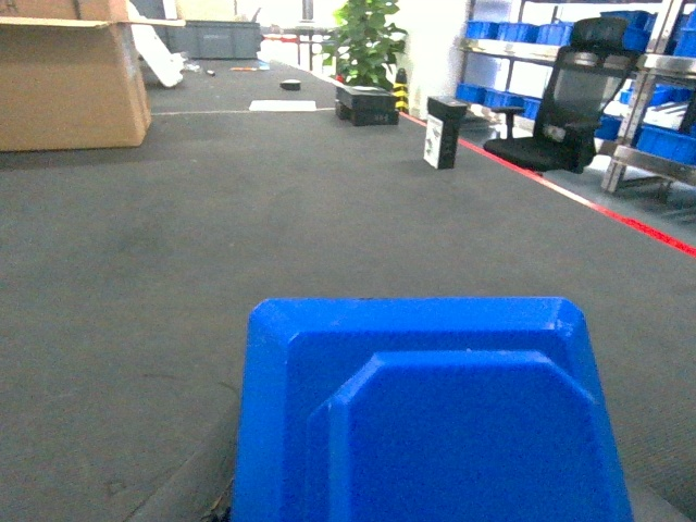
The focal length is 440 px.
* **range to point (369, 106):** 121.9 cm
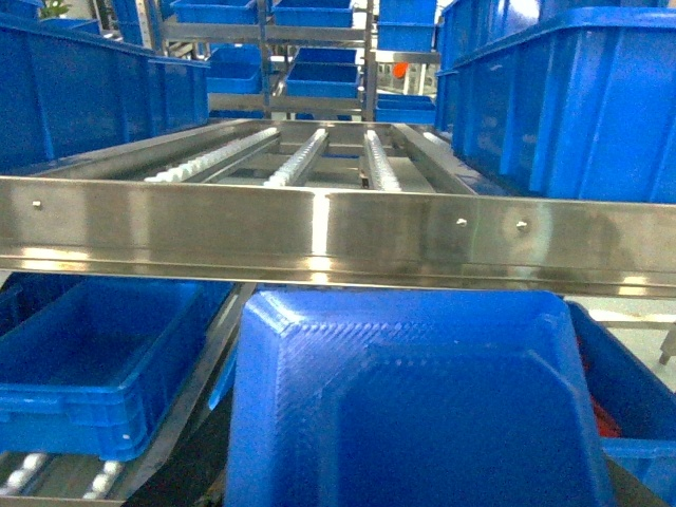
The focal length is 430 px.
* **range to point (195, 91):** 111.2 cm
